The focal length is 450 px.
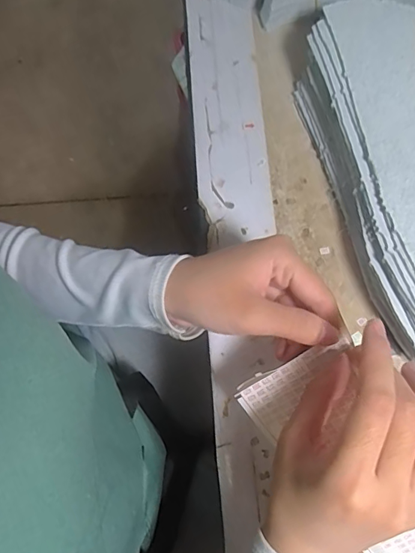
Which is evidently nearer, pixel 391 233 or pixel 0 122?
pixel 391 233

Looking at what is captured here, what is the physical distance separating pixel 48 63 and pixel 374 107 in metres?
1.332

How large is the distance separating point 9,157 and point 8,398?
126.1 centimetres

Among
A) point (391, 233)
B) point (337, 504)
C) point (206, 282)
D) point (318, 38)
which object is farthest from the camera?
point (318, 38)

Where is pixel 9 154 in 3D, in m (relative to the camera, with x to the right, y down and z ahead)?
(-0.560, -0.337, 1.301)

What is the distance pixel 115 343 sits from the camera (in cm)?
50.2

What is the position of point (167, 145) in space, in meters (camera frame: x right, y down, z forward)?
(-0.117, -0.370, 1.353)

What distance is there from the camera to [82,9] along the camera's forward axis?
1.479 m

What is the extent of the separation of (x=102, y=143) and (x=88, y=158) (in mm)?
63

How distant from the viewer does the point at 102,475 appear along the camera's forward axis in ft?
0.792

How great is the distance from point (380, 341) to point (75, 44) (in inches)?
59.51

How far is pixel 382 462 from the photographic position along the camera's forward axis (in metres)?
0.199

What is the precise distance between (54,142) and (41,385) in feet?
4.133

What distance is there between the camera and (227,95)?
0.393 m

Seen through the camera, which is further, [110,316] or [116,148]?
[116,148]

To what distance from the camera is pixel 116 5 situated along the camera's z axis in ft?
4.900

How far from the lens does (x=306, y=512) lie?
20.8 centimetres

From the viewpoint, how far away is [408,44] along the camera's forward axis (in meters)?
0.347

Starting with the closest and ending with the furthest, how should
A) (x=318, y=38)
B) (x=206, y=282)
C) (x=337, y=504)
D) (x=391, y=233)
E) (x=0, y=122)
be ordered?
(x=337, y=504) → (x=206, y=282) → (x=391, y=233) → (x=318, y=38) → (x=0, y=122)

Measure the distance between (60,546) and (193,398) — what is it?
34.4cm

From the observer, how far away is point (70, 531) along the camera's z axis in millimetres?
195

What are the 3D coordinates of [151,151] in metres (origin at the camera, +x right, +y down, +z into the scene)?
(-0.165, -0.354, 1.354)

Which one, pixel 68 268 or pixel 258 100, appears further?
pixel 258 100
